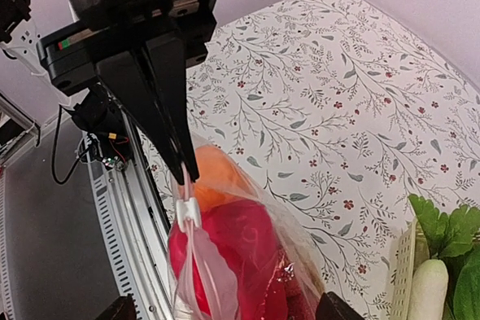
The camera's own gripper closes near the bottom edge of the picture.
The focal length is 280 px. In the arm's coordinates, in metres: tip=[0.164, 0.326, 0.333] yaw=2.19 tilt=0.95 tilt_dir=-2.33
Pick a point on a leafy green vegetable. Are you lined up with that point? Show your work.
Leafy green vegetable: pixel (434, 222)
Where the gripper would land if it went straight down: (282, 302)
Gap right in the picture ≈ 0.213 m
Gap up in the picture ≈ 0.067 m
Picture right, in the arm's axes = (cos(yaw), sin(yaw)) = (cos(2.19), sin(2.19)) = (-0.580, 0.814)
Picture up, in the arm's axes = (-sin(yaw), cos(yaw)) = (-0.814, -0.580)
Move = gap right × picture right + gap up × picture up = 0.213 × (-0.580, 0.814) + 0.067 × (-0.814, -0.580) = (-0.178, 0.135) m
Goal = tip + move = (0.164, 0.326) + (-0.178, 0.135) = (-0.014, 0.461) m
Distance to move = √((-0.178)² + 0.135²) = 0.223 m
Lined up (within 0.02 m)? 0.223 ≥ 0.02, so no
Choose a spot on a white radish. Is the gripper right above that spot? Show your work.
White radish: pixel (431, 277)
Where the gripper would land if it went straight down: (282, 302)
Gap right in the picture ≈ 0.206 m
Gap up in the picture ≈ 0.000 m
Picture right, in the arm's axes = (cos(yaw), sin(yaw)) = (cos(2.19), sin(2.19)) = (-0.580, 0.814)
Picture up, in the arm's axes = (-sin(yaw), cos(yaw)) = (-0.814, -0.580)
Move = gap right × picture right + gap up × picture up = 0.206 × (-0.580, 0.814) + 0.000 × (-0.814, -0.580) = (-0.119, 0.168) m
Goal = tip + move = (0.164, 0.326) + (-0.119, 0.168) = (0.045, 0.494) m
Distance to move = √((-0.119)² + 0.168²) = 0.206 m
Lined up (within 0.02 m)? 0.206 ≥ 0.02, so no
